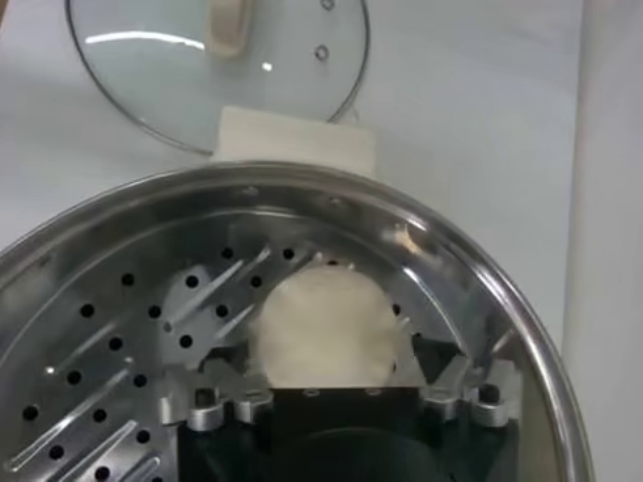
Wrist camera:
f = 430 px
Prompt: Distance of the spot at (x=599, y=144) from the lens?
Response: 49.3 centimeters

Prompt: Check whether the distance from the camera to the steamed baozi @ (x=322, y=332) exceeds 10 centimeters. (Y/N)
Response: Y

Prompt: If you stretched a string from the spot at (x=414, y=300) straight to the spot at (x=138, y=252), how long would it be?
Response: 15.7 centimeters

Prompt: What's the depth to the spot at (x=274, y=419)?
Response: 14.8 centimeters

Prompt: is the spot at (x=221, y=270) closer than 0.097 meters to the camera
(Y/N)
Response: N

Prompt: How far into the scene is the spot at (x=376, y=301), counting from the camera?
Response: 23.2 centimeters

